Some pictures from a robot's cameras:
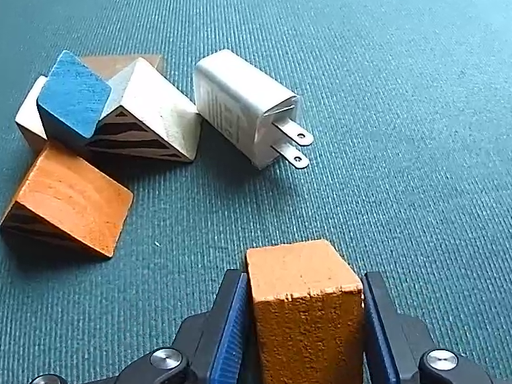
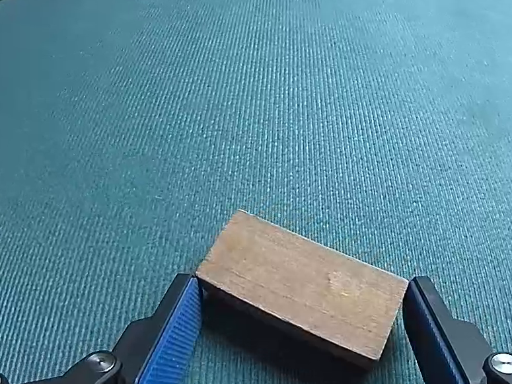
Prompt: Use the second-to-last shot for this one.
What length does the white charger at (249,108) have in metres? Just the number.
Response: 0.061

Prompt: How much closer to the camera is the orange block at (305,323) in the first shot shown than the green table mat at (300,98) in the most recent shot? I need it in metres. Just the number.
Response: 0.094

